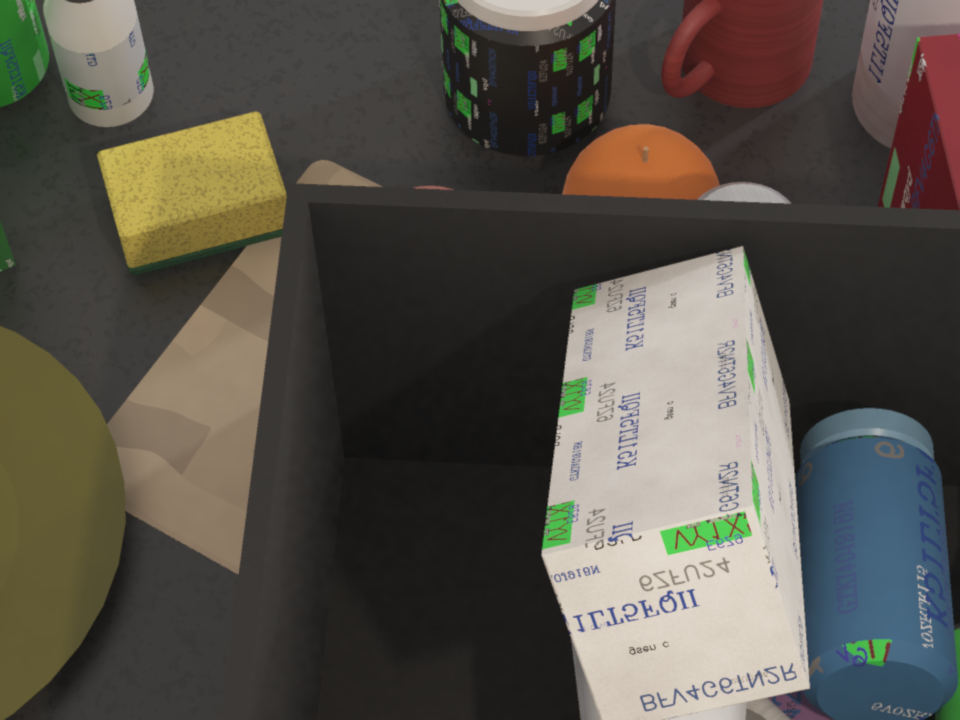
camera-to-mug at pixel (742, 50) distance (mm) = 1177
camera-to-sponge at pixel (194, 192) distance (mm) = 1148
camera-to-surface at (721, 257) distance (mm) = 913
camera-to-box at pixel (676, 496) distance (mm) = 751
camera-to-surface at (432, 634) distance (mm) = 1060
camera-to-jar at pixel (874, 568) distance (mm) = 922
the surface at (926, 25) camera range (mm) = 1112
the surface at (249, 385) depth (from camera) (mm) = 1134
